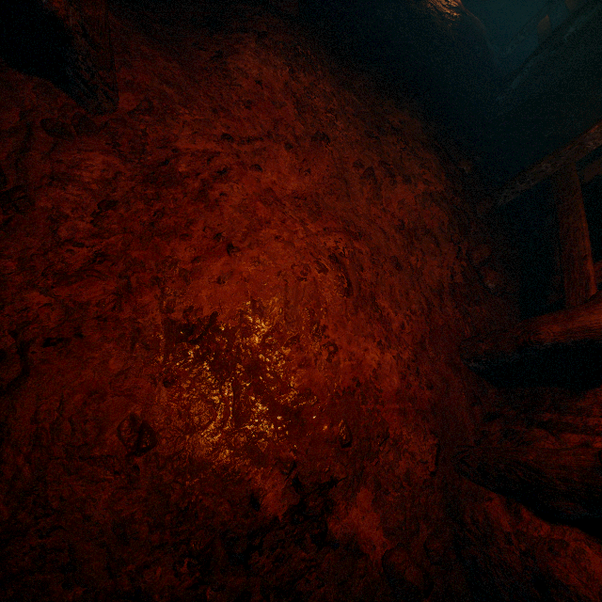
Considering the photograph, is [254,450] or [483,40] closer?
[254,450]

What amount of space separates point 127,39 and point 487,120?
574cm

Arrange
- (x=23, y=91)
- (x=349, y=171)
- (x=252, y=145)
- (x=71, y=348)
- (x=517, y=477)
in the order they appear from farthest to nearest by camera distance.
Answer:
(x=349, y=171) > (x=252, y=145) > (x=23, y=91) > (x=517, y=477) > (x=71, y=348)

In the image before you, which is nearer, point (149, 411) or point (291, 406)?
point (149, 411)

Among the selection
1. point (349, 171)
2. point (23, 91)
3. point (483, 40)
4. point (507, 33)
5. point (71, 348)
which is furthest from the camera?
point (507, 33)

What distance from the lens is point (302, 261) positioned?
248cm

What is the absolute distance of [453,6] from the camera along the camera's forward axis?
7.23m

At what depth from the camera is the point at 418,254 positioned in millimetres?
3525

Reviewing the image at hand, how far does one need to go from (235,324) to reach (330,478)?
48.0 inches

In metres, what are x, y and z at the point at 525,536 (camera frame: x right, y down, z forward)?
(1.44, 1.52, 1.94)

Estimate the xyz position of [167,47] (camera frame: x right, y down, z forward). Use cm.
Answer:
(-131, -250, 297)

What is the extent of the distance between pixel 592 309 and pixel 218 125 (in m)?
3.49

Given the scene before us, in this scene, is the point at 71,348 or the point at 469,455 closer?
the point at 71,348

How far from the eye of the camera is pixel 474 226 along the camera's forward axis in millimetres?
4031

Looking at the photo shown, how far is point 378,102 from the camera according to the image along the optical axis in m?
4.19

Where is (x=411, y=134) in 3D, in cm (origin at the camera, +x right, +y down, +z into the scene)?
(150, -225, 408)

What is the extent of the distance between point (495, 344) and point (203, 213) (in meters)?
2.82

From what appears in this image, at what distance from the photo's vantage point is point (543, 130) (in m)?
4.75

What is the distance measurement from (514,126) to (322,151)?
12.9ft

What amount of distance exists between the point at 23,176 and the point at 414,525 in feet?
12.0

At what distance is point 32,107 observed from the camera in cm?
220

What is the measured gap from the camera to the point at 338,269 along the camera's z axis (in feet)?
8.80

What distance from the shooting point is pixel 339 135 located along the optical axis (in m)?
3.57
